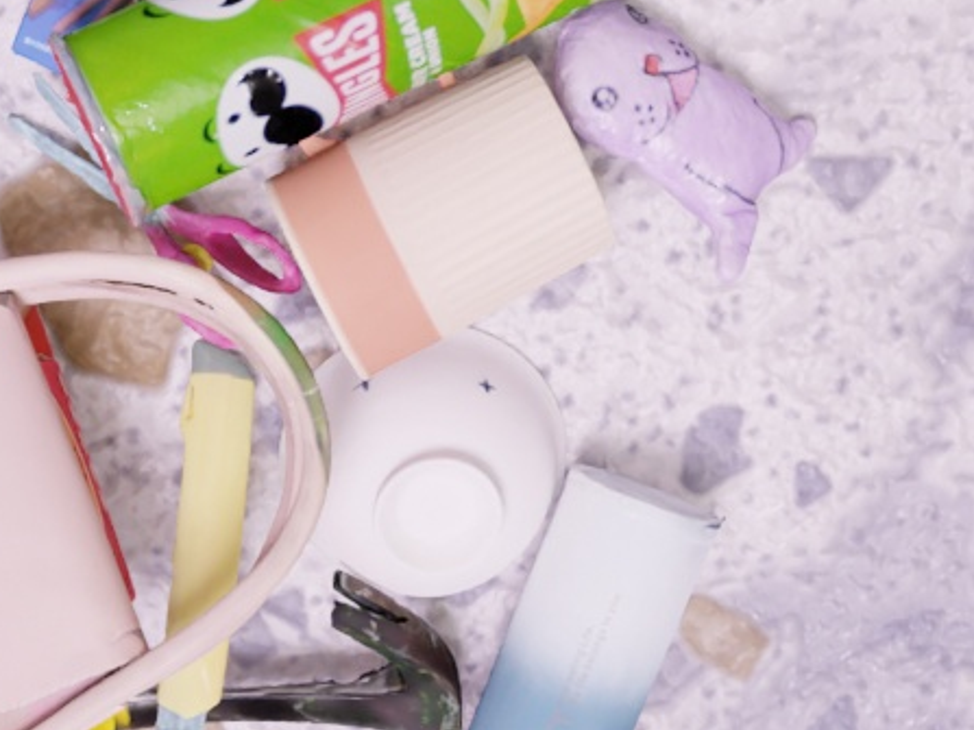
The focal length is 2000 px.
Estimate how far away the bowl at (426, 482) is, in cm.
79.3
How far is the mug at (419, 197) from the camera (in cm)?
74.2
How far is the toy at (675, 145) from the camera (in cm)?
73.8
